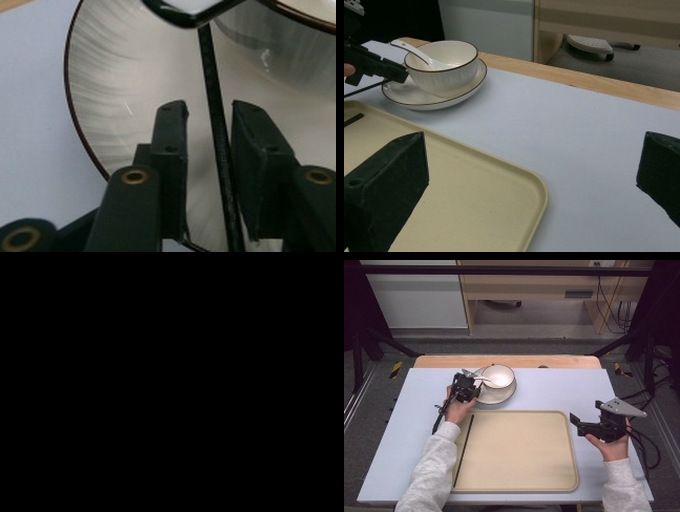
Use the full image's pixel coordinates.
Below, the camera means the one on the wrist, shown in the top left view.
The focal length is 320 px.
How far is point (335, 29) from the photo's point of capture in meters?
0.070

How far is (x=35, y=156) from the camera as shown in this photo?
0.475 ft

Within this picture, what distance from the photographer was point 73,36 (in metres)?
0.132

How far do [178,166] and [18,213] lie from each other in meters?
0.092

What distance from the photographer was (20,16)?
184mm

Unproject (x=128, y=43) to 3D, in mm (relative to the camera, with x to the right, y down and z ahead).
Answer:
(-19, -40, 151)

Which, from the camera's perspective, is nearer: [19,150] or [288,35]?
[288,35]

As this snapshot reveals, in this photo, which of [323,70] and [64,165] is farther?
[64,165]

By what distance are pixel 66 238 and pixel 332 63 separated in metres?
0.075

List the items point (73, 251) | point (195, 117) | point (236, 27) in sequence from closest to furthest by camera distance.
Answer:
point (73, 251), point (236, 27), point (195, 117)

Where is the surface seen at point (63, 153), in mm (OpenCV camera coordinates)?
(-47, 12, 144)

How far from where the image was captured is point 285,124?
5.15 inches

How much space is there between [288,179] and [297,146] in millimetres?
61

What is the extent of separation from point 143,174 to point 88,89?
66 millimetres

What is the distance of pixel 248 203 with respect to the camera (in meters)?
0.078

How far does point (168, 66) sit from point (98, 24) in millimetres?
37

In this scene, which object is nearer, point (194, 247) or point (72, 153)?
point (194, 247)

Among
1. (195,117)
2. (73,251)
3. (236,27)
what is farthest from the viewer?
(195,117)

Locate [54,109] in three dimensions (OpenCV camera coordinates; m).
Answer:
(-0.055, -0.008, 0.154)

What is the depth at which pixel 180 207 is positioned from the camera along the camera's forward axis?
7.7 centimetres

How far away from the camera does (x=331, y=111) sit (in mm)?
131

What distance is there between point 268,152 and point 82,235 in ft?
0.145

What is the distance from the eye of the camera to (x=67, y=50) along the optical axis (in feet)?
0.419
